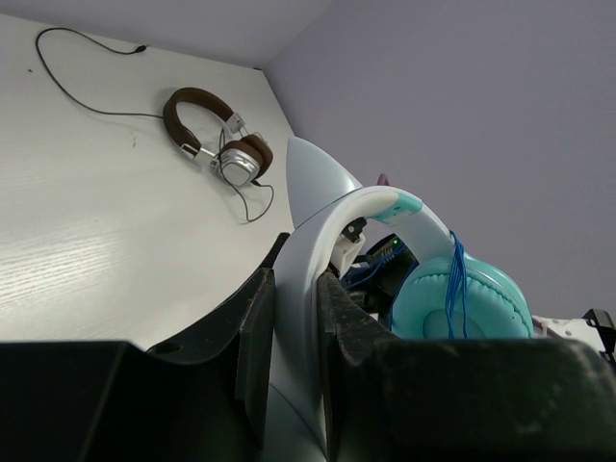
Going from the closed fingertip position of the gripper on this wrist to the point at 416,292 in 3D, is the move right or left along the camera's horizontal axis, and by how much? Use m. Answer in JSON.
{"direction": "right", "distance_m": 0.068}

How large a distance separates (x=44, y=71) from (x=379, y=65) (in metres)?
0.608

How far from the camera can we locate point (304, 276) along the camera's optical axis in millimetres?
136

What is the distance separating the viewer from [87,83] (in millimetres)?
535

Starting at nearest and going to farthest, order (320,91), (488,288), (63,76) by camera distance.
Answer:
(488,288) < (63,76) < (320,91)

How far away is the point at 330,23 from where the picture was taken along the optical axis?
0.836 meters

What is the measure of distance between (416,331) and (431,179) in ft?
2.089

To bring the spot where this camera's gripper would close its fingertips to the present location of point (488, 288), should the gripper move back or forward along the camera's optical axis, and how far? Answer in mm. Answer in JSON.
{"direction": "forward", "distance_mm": 54}

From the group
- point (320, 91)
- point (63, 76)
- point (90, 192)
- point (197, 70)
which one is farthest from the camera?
point (320, 91)

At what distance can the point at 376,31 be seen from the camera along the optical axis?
0.790 meters

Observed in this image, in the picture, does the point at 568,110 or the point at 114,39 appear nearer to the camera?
the point at 114,39

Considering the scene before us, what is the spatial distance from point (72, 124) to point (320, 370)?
530mm

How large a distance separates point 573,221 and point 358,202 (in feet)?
2.280

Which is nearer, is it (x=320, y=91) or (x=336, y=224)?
(x=336, y=224)

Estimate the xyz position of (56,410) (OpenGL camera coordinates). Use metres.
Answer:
(-0.021, -0.015, -0.031)

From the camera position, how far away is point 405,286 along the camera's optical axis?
0.752ft

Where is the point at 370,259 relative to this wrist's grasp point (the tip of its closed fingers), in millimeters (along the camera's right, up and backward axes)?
(69, -8, -255)

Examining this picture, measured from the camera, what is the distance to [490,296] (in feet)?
0.661

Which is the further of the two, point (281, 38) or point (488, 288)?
point (281, 38)

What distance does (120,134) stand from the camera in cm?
54.5

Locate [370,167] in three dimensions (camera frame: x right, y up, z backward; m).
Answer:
(0.138, 0.159, -0.874)

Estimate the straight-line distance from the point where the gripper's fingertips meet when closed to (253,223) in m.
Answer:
0.550

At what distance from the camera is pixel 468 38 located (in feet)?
2.325

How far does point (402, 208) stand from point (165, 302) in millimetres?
387

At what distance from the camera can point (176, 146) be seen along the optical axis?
61.8cm

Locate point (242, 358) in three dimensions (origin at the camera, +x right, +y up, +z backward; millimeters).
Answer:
(-15, -26, -81)

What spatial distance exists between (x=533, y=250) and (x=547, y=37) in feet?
1.266
